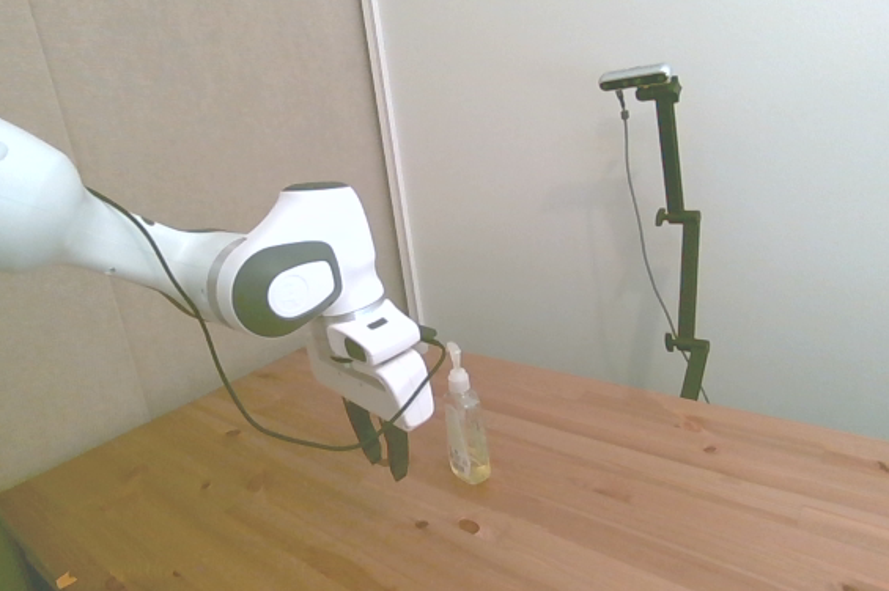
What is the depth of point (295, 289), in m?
0.561
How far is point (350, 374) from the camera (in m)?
0.686
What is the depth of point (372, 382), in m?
0.652
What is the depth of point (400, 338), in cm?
61.6
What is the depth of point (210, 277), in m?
0.571
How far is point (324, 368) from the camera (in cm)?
73.5
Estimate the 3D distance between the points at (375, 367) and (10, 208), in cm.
33.3
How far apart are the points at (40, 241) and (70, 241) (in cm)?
4.2
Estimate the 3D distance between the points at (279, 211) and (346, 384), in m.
0.222
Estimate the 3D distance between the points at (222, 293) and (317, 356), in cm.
21.2
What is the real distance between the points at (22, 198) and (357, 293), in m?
0.304
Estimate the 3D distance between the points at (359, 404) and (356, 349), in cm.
14.2
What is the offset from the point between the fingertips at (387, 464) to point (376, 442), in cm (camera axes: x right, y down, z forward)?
-1.5, -2.0, 2.0
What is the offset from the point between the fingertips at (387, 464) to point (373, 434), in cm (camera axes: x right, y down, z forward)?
-1.8, -3.1, 1.5
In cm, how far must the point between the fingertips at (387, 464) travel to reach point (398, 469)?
4.1
